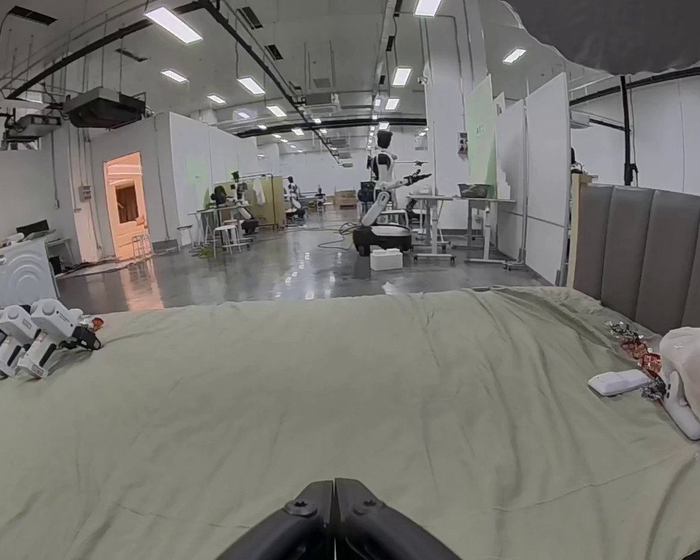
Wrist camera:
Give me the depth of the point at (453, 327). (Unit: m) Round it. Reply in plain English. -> In this image, the depth of the point at (453, 327) is roughly 0.7 m.
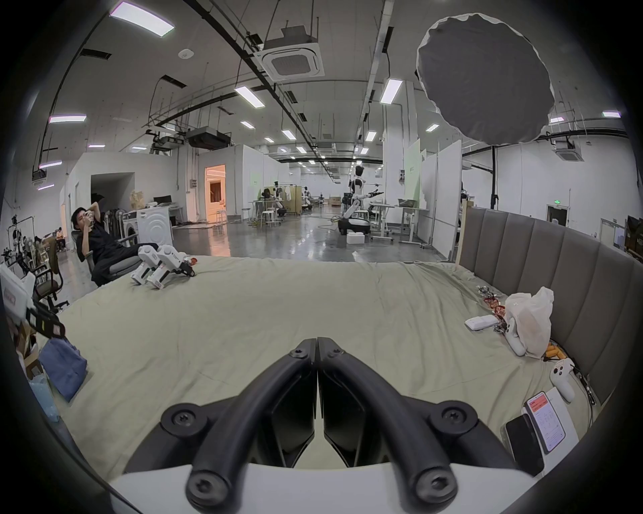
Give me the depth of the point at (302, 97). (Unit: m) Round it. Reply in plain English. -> In this image, the depth of the point at (302, 97) is roughly 5.1 m.
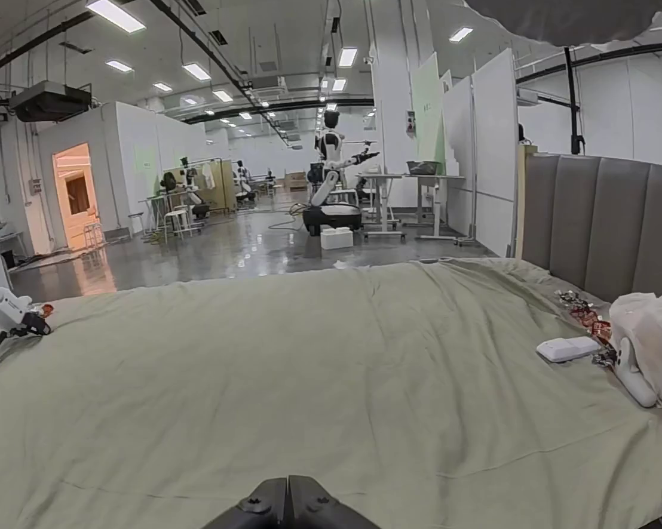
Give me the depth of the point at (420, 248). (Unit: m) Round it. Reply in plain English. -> In this image, the depth of the point at (420, 248) is roughly 3.4 m.
